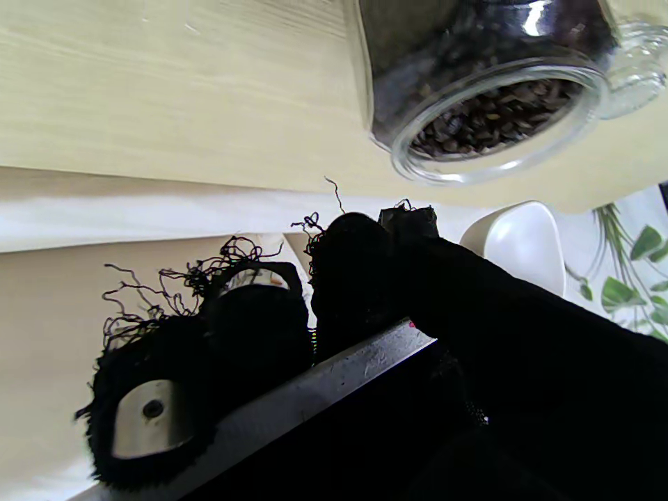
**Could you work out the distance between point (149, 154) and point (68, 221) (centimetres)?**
~10.1 cm

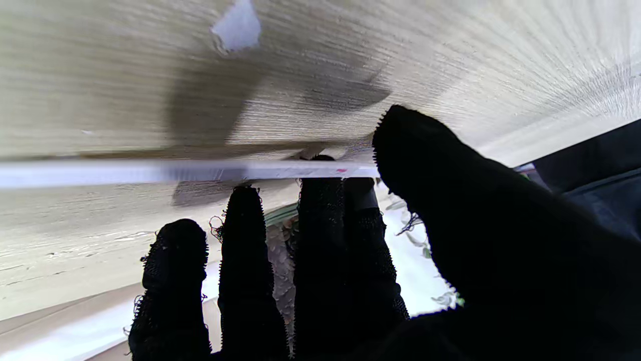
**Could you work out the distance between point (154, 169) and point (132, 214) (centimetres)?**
~5.7 cm

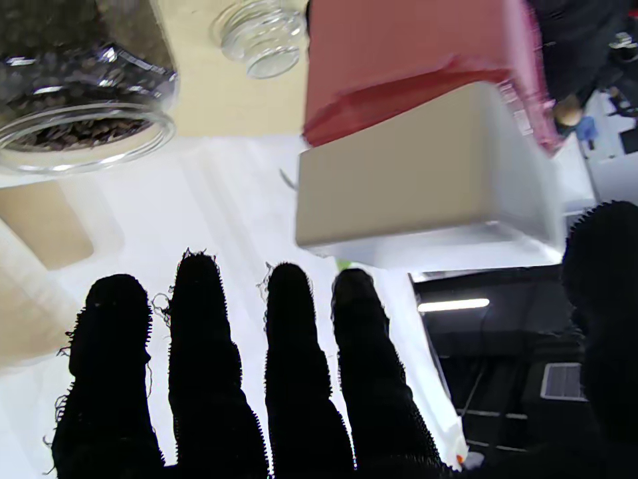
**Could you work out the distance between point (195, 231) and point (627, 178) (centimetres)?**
~439.6 cm

